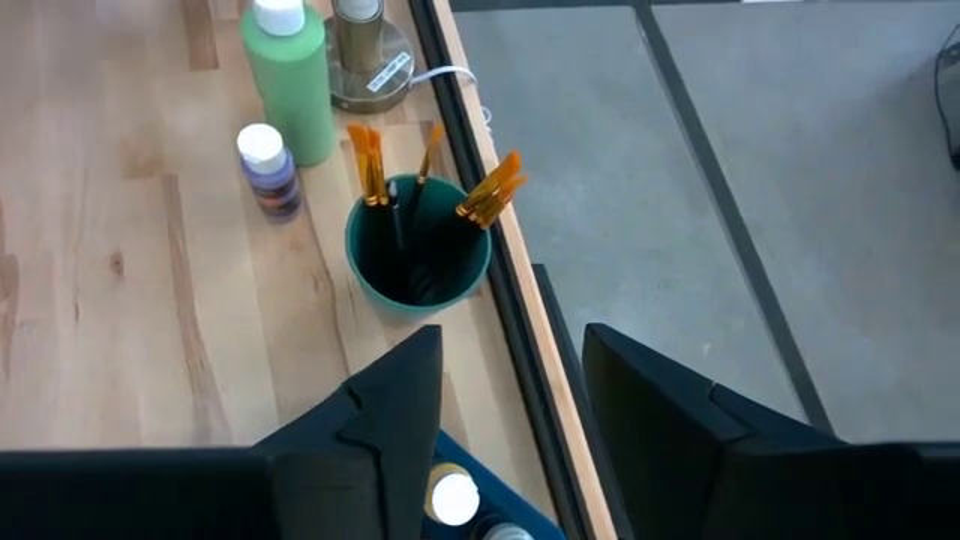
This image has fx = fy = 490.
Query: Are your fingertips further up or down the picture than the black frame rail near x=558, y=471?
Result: Up
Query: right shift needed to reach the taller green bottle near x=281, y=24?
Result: No
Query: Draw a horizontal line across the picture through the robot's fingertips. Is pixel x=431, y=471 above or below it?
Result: Below
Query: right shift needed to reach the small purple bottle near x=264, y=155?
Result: No
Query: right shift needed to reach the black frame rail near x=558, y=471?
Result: Yes
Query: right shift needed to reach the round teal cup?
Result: No
